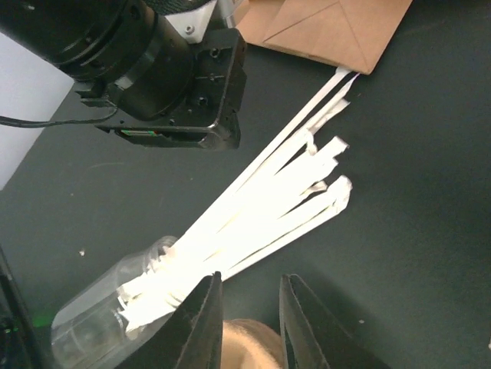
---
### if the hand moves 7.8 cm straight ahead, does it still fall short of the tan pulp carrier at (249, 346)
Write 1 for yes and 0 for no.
0

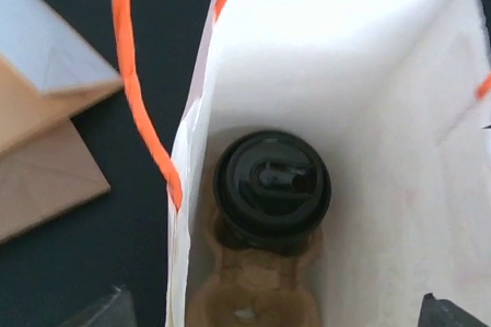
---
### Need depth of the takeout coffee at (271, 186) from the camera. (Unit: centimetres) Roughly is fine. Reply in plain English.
From where the picture was taken, the takeout coffee at (271, 186) is about 31 cm away.

